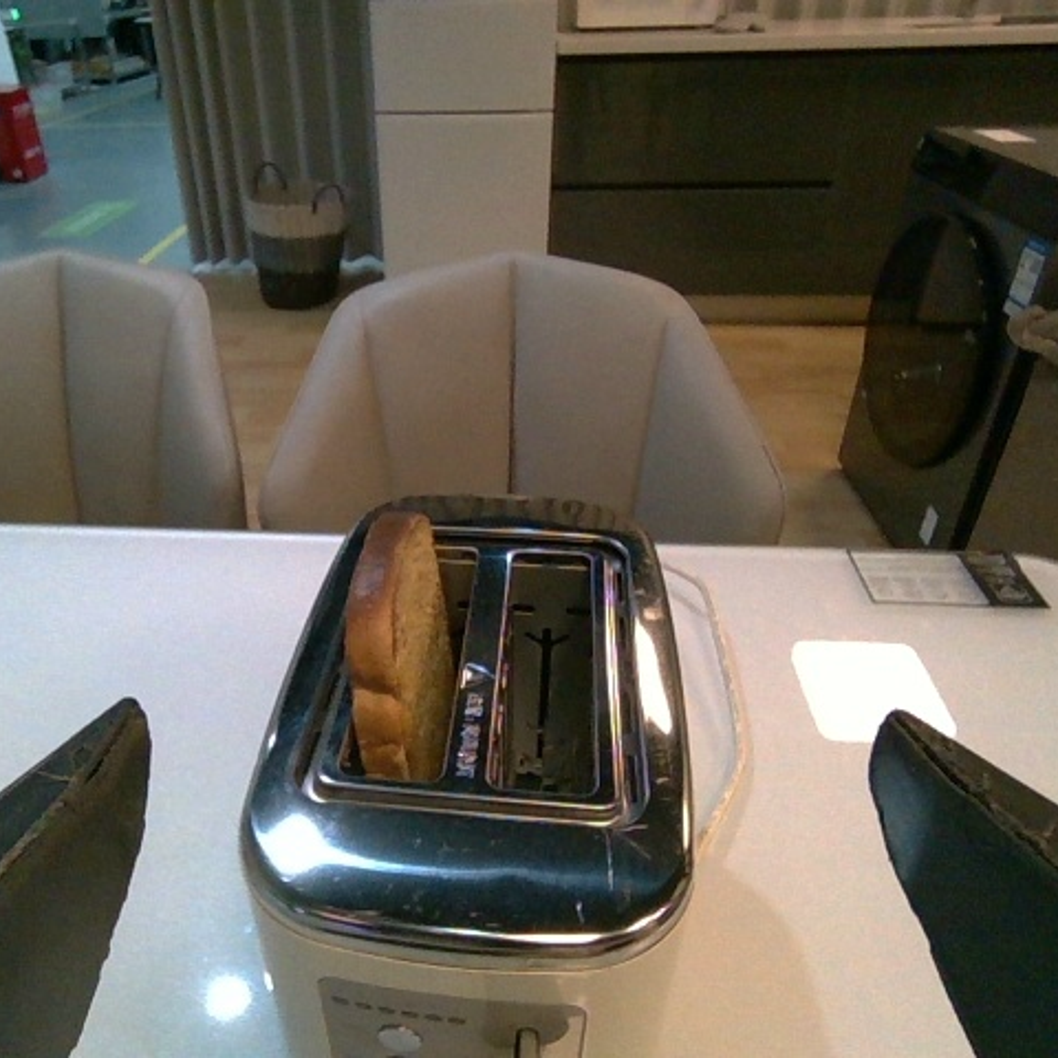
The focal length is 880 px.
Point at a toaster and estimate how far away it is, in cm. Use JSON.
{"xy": [477, 913], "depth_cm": 26.8}
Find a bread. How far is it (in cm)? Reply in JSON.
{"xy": [395, 618], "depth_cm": 33.1}
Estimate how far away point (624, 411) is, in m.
0.901
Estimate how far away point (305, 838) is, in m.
0.288
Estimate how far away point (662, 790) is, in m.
0.302
